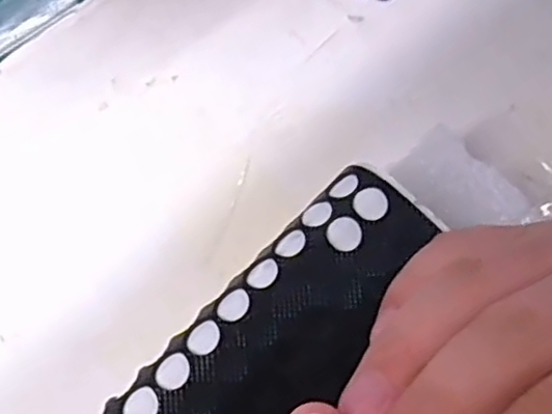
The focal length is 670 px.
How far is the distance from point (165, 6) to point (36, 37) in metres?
0.06

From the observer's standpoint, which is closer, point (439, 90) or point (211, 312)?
point (211, 312)

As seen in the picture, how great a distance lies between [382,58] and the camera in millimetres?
309

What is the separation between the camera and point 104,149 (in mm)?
300

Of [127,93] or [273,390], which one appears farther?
[127,93]

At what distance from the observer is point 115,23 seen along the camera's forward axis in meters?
0.32

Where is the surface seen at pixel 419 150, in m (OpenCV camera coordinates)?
(0.054, -0.021, 0.253)

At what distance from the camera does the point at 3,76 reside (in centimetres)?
31.5

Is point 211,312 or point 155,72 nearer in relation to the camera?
point 211,312

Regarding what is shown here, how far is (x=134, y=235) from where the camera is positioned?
0.936ft

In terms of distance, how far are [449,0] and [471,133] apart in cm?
7.2

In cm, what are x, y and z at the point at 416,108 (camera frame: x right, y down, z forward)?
(6.3, -4.5, 30.0)

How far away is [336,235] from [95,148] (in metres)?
0.14

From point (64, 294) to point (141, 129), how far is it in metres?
0.08

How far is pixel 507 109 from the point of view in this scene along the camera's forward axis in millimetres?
298

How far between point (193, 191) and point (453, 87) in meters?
0.13

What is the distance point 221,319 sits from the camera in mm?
199

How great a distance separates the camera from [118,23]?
319mm

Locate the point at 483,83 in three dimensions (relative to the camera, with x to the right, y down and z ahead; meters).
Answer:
(0.095, -0.057, 0.305)

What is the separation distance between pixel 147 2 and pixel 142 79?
0.04m

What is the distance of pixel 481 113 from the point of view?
29.9 cm
